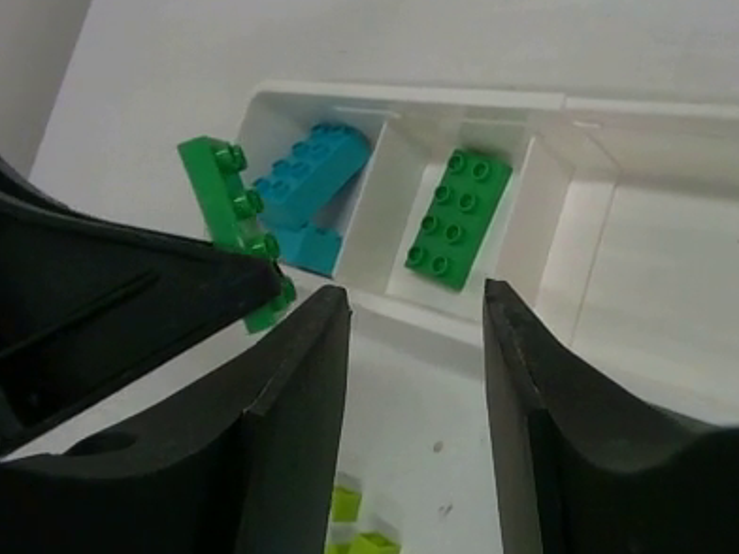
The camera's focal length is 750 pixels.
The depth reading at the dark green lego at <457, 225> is 347 millimetres.
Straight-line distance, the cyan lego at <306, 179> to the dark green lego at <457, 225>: 88 millimetres.
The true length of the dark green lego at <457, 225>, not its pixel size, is 63 millimetres.
